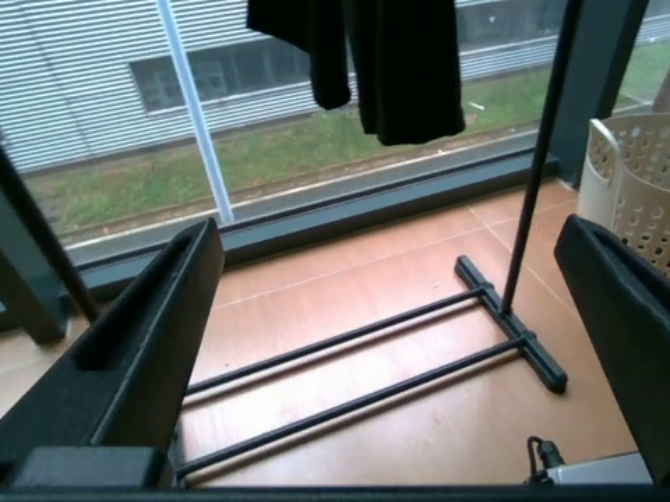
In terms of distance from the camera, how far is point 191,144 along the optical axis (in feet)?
3.699

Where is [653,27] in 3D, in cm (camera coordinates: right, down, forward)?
(89.8, -63.1, 121.5)

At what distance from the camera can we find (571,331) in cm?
102.0

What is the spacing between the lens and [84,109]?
3.300ft

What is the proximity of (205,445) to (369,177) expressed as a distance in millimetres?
824

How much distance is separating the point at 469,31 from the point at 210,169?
29.47 inches

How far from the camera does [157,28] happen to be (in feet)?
3.117

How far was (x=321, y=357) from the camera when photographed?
1.017m

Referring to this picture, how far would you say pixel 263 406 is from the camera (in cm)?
92.7

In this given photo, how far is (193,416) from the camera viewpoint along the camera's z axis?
91.0 centimetres

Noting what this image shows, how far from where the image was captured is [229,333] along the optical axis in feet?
3.550

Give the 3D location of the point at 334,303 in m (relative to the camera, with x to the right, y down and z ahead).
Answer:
(0.000, 0.132, 1.146)

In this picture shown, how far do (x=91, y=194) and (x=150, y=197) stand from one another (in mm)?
131

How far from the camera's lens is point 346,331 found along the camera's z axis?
107.6 cm

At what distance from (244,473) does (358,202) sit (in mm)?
805

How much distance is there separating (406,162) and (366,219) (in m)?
0.209

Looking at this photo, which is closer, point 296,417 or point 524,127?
point 296,417

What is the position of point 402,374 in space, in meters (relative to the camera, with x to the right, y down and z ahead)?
(0.147, 0.266, 0.971)

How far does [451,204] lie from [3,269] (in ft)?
3.858

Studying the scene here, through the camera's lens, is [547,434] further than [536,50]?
No

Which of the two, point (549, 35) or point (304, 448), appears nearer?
point (304, 448)
